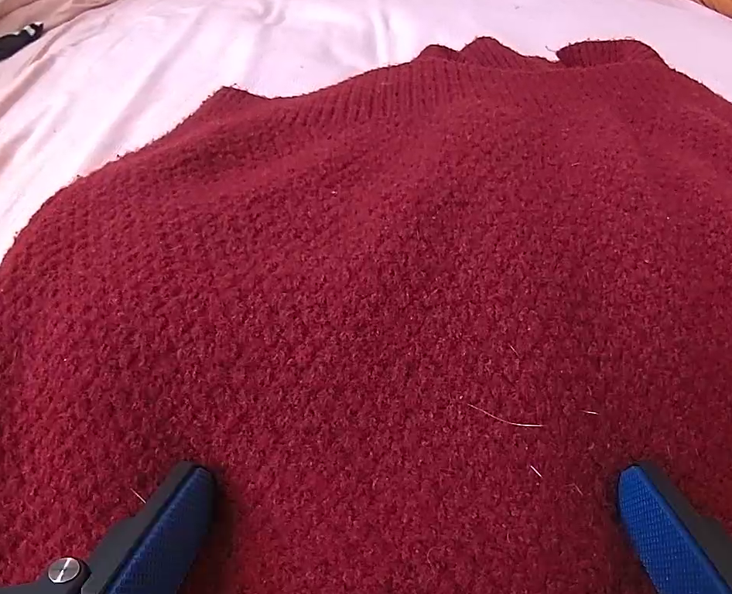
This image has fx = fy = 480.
Operator: Guess how far the smooth pale pink sheet at x=278, y=30 is from the lens. Use centimetres.
Robot: 36.5 centimetres
Operator: Find the difference in distance from the camera, the point at x=469, y=125 versus the point at x=692, y=428. Use centimetres.
Robot: 7.4 centimetres
Operator: I wonder if the point at x=694, y=63 is further away from the camera than the point at x=446, y=465.
Robot: Yes
Operator: In terms of depth, which comes first from the camera: the point at x=587, y=129 or the point at x=256, y=329?
Robot: The point at x=256, y=329
Operator: Find the distance between the smooth pale pink sheet at x=278, y=30 and the point at x=469, y=125. Use centimetres.
Robot: 28.1 centimetres
Operator: Please report the distance between the lens and the point at x=644, y=235. Use centimetres.
Robot: 12.7 centimetres
